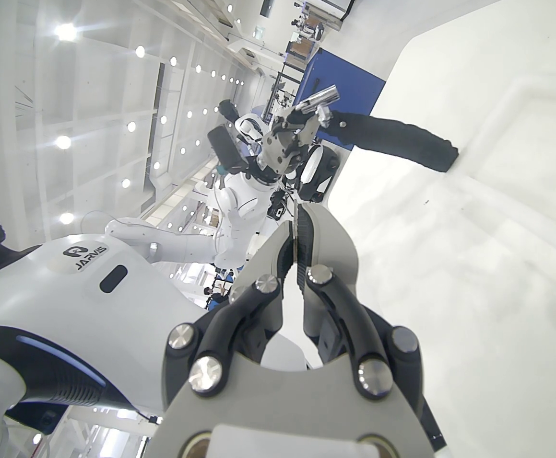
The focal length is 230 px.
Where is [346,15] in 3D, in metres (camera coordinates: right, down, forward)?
(1.595, -4.961, 4.880)

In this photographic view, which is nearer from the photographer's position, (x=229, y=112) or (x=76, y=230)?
(x=229, y=112)

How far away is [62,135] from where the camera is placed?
9.953 feet

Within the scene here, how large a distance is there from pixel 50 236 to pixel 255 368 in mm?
4837

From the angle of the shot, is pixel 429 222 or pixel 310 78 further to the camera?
pixel 310 78

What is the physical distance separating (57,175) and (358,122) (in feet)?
14.577

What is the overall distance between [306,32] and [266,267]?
24.413 feet

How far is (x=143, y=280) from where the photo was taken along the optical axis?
496 millimetres

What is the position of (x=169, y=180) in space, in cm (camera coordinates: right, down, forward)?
(-282.3, -126.6, 596.8)

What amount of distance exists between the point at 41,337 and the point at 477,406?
1.860 ft

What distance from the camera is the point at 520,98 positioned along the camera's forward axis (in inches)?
11.16

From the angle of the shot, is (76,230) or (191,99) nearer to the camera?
(76,230)

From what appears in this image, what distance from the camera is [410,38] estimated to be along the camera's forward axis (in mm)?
1902

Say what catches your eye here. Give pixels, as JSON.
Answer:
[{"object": "cable lock", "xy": [396, 140]}]

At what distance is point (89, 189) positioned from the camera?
3.821 metres

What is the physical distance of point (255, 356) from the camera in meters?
0.084

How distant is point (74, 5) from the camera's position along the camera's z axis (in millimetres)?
2454

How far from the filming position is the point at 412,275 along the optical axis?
381 millimetres
